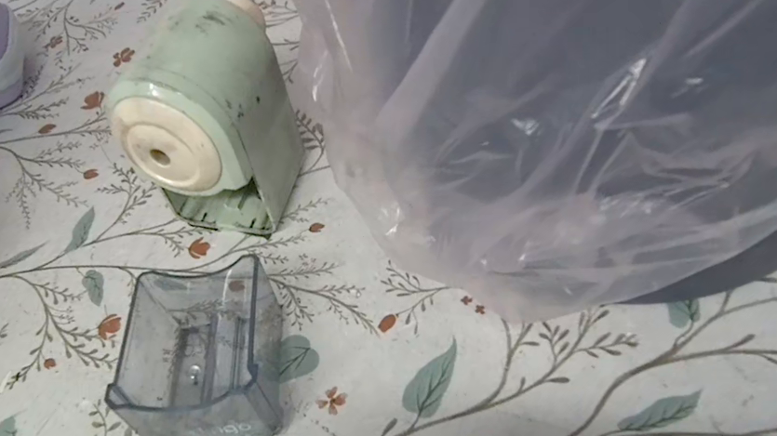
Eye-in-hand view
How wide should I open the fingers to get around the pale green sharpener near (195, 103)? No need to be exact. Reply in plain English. The real-world width of the pale green sharpener near (195, 103) is close to 0.08 m.
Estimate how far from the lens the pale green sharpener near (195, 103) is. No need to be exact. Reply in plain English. From the viewpoint of this photo, the pale green sharpener near (195, 103) is 0.23 m away.
